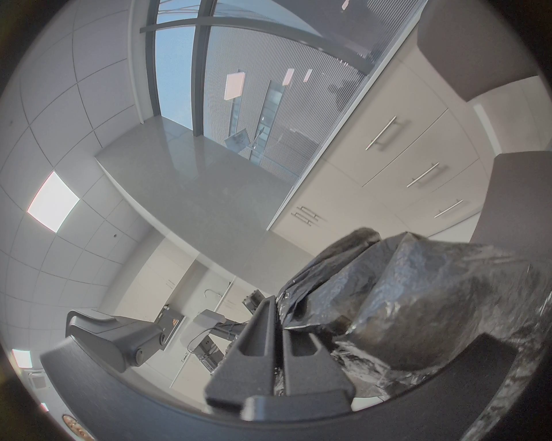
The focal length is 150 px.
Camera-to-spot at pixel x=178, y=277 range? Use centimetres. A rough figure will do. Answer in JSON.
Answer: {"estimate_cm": 207}
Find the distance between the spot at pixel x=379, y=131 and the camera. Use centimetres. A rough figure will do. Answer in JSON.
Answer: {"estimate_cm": 37}
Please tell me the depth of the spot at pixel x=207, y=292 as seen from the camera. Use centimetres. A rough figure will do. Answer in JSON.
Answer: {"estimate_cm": 226}
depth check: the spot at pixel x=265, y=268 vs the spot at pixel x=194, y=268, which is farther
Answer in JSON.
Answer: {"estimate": "spot at pixel x=194, y=268"}
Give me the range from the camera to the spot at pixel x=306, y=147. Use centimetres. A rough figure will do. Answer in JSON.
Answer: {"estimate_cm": 109}
